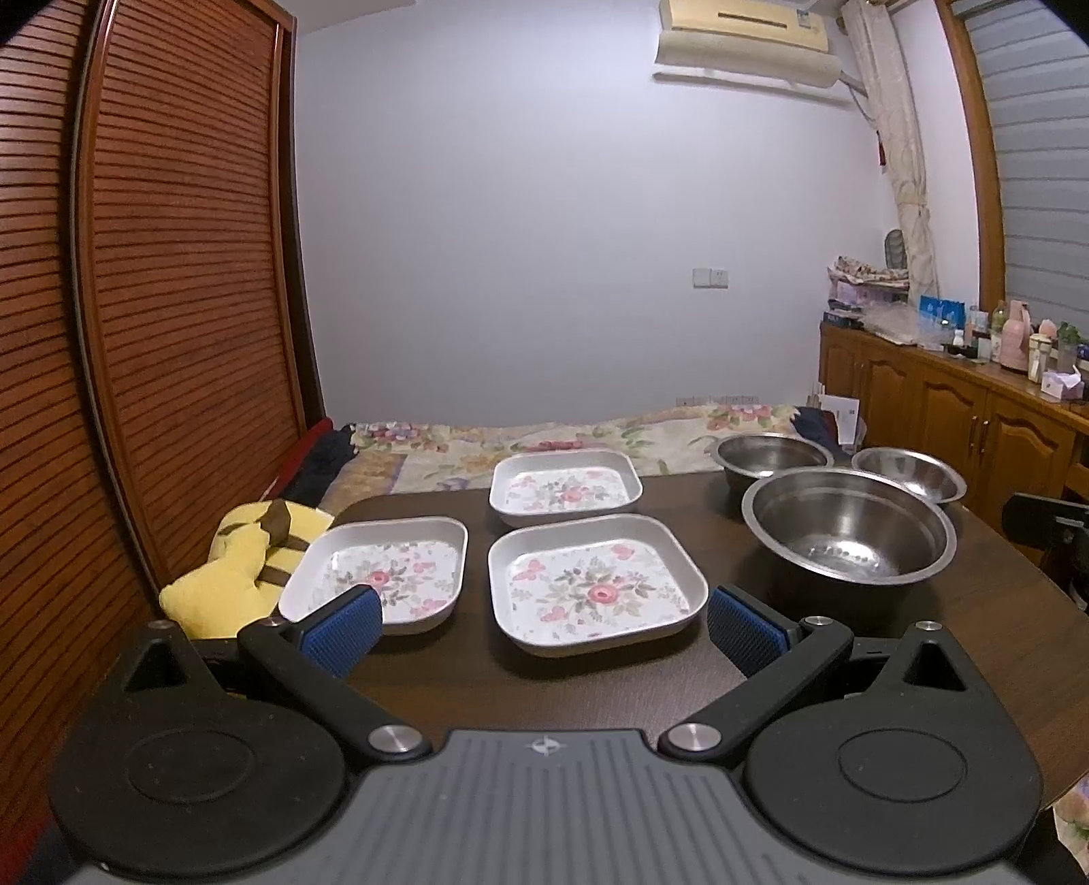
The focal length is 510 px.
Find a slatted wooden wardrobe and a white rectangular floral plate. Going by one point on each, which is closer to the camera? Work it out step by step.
Slatted wooden wardrobe: pixel (160, 382), depth ≈ 71.2 cm
White rectangular floral plate: pixel (606, 582), depth ≈ 38.0 cm
Depths: 38.0 < 71.2
Answer: white rectangular floral plate
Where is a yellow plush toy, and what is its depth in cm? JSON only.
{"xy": [258, 545], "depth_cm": 56.4}
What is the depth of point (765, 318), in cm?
214.2
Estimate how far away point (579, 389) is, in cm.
229.3
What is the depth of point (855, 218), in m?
1.910
